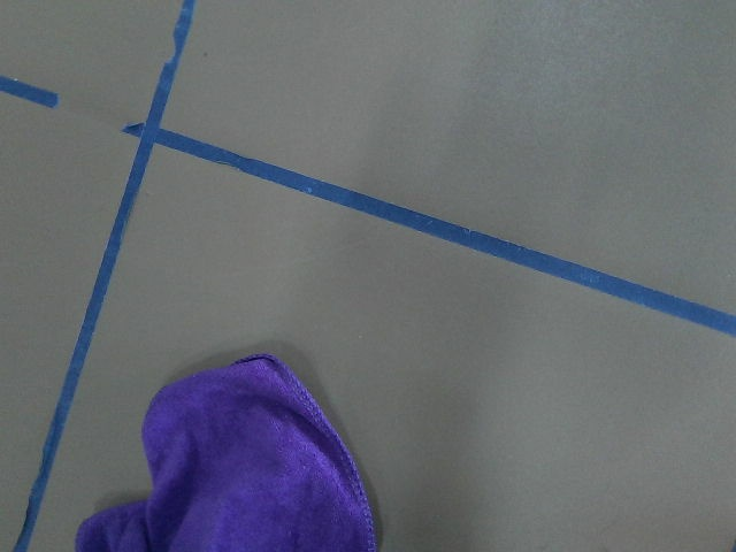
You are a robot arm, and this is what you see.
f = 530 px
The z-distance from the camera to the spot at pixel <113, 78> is 13 inches.
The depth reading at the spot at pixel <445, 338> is 12 inches.
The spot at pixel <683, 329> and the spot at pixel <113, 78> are 15 inches apart.
